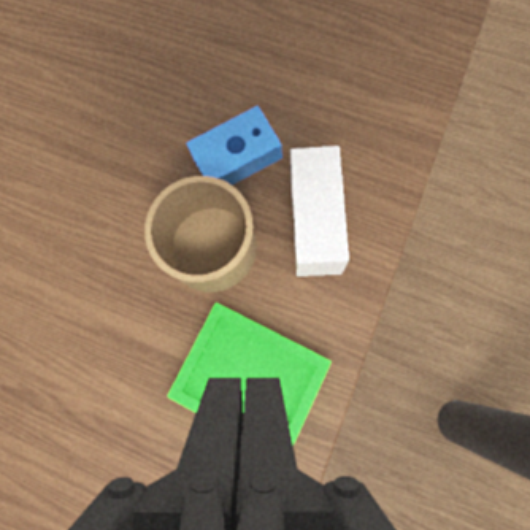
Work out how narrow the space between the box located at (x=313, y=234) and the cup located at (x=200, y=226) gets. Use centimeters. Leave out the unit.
3.2
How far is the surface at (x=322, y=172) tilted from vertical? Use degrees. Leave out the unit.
90
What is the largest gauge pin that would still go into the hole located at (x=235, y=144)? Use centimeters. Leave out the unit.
1.7
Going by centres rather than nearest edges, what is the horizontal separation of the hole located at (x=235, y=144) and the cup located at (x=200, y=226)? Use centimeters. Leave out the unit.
8.6
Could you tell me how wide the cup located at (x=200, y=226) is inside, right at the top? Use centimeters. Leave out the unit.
7.3
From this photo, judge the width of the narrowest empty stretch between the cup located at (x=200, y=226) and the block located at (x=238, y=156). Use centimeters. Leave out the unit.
0.8
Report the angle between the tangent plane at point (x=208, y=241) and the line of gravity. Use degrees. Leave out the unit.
90
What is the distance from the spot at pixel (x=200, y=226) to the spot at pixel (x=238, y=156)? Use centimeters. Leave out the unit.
7.1
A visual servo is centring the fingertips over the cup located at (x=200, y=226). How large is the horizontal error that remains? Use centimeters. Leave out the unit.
12.4
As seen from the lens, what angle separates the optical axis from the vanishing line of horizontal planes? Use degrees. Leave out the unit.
80
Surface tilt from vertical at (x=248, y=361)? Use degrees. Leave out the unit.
90
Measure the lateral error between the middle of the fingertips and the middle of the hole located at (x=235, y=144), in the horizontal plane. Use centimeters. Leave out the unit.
19.7
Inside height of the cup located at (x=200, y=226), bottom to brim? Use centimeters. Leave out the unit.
6.9
